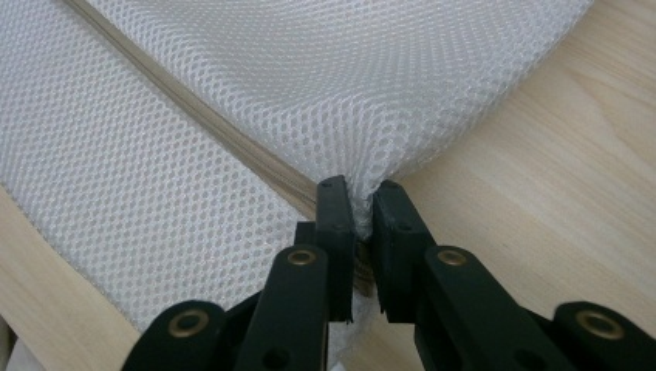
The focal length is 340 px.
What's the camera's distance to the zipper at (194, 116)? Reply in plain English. The distance from the camera to the zipper at (194, 116) is 166 millimeters.
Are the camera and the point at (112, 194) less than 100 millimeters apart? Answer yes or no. No
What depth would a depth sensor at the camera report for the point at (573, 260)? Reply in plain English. From the viewpoint of this photo, the point at (573, 260) is 140 millimeters away.
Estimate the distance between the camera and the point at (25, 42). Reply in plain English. The range from the camera to the point at (25, 42) is 193 millimeters.
